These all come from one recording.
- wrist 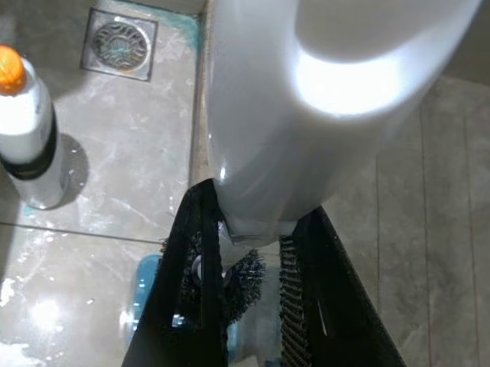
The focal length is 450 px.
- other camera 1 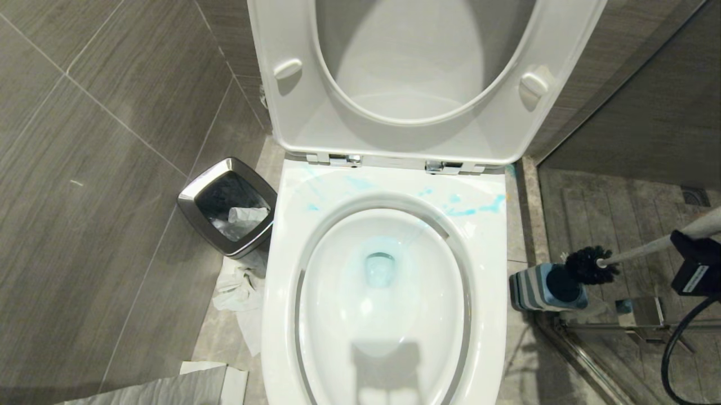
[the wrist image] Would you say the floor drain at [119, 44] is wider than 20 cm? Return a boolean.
false
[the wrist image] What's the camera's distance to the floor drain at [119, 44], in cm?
67.4 cm
